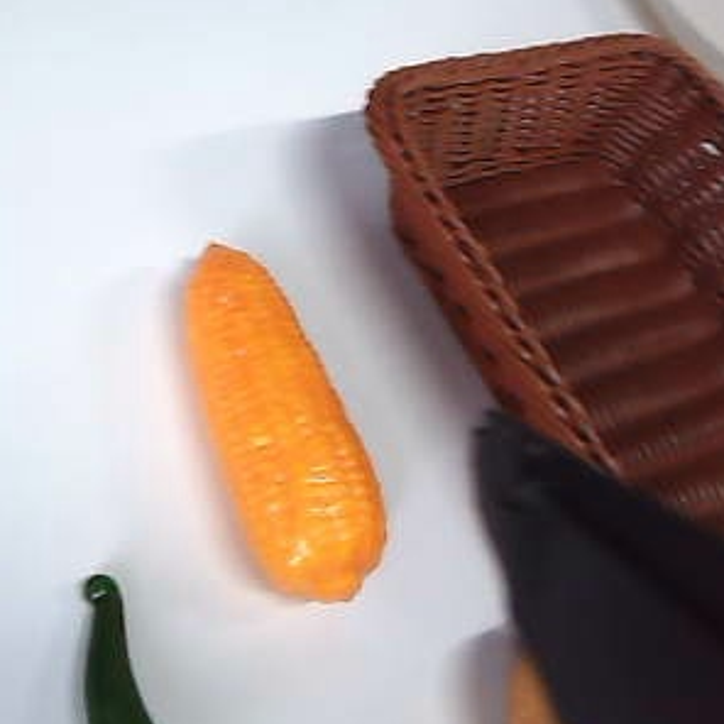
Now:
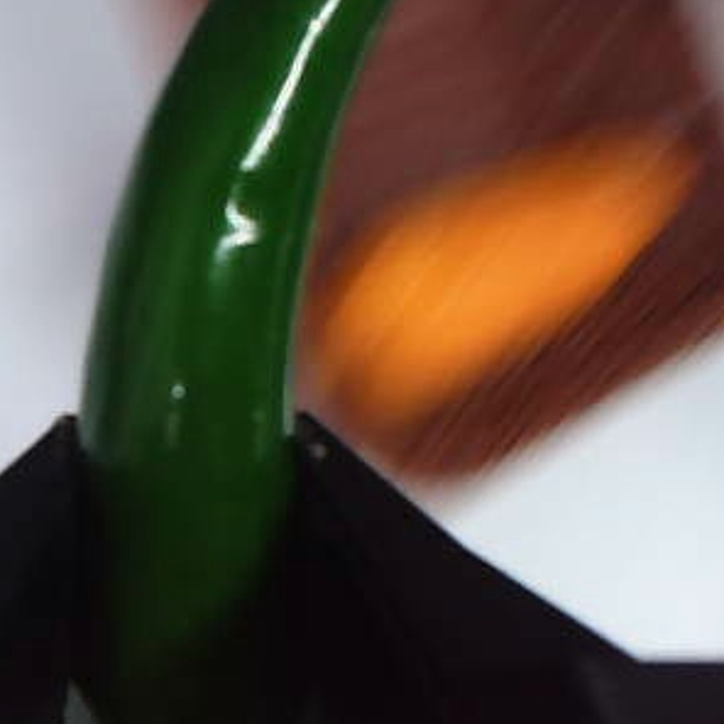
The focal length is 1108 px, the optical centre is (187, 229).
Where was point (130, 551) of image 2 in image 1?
moved
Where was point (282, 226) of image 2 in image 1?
moved
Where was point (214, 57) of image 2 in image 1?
moved
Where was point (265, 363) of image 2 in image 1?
moved
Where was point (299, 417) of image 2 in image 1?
on the gripper
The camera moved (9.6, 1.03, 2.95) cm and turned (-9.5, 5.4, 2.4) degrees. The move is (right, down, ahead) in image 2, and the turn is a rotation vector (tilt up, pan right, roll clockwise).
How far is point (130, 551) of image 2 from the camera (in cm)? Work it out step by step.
Match in image 1: it moved, so can't triangulate
Depth ≈ 10.5 cm
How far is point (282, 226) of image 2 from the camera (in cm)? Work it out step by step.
Match in image 1: it moved, so can't triangulate
Depth ≈ 10.7 cm
